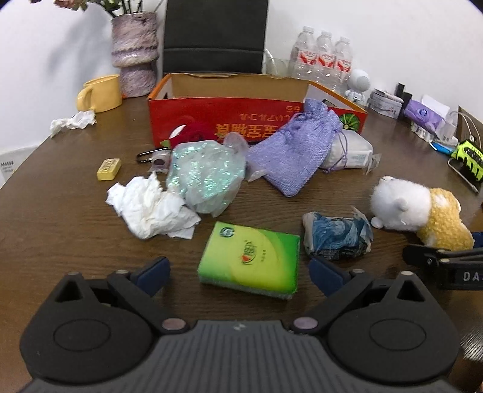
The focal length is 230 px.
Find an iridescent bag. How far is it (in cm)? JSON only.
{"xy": [207, 175], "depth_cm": 17.3}
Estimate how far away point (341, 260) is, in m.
0.176
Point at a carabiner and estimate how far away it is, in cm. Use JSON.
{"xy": [148, 156], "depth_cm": 27.9}
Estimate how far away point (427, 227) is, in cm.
17.1
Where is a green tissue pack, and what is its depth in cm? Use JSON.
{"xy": [252, 257], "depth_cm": 15.0}
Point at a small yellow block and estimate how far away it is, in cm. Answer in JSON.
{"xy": [109, 169], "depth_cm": 23.3}
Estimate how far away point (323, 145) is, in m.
0.243
